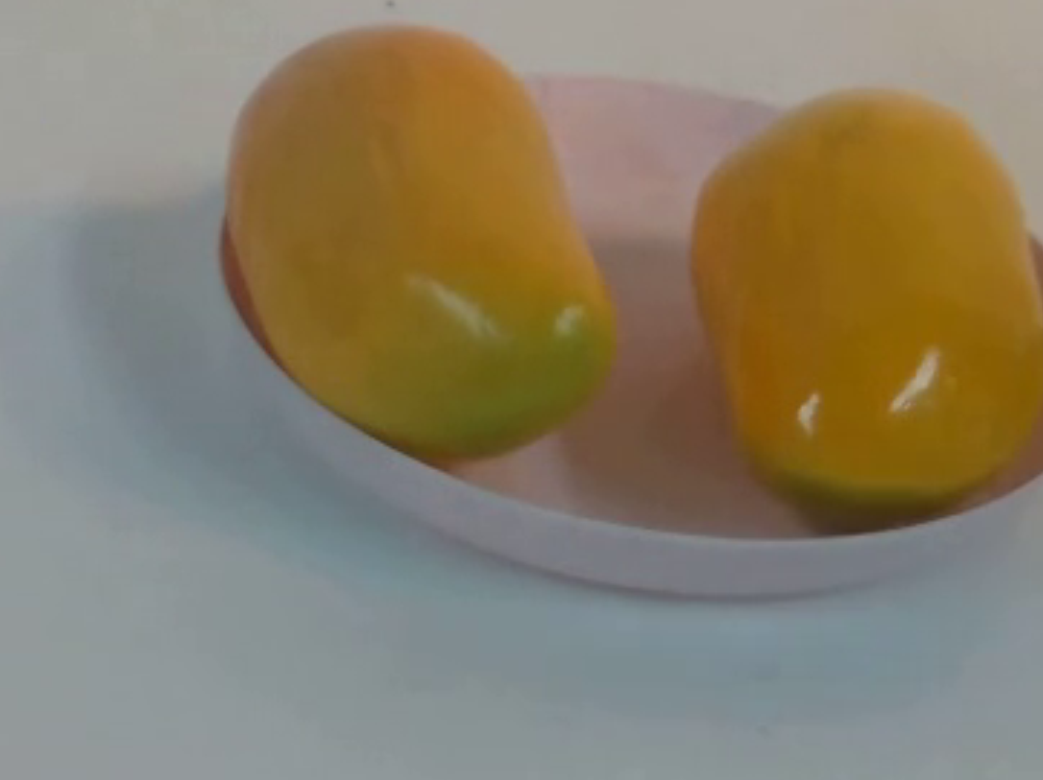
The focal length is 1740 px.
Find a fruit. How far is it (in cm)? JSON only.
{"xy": [410, 248], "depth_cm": 31.1}
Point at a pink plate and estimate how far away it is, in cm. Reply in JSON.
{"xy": [641, 493], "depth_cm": 34.8}
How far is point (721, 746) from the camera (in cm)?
30.1
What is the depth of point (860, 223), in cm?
32.4
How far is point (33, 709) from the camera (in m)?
0.294
